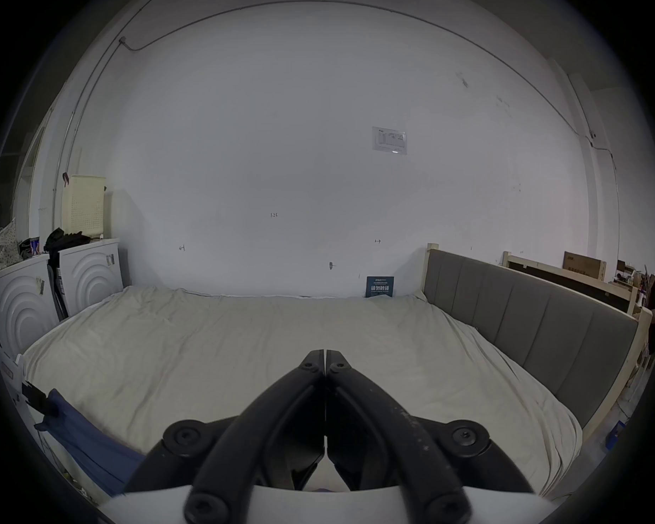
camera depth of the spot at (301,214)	111.3 centimetres
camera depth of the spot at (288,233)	112.6 centimetres
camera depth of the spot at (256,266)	114.7 centimetres
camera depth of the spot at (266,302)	101.0 centimetres
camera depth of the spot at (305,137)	102.9 centimetres
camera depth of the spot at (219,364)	48.7 centimetres
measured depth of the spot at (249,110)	96.5 centimetres
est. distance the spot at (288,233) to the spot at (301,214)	13.0 centimetres
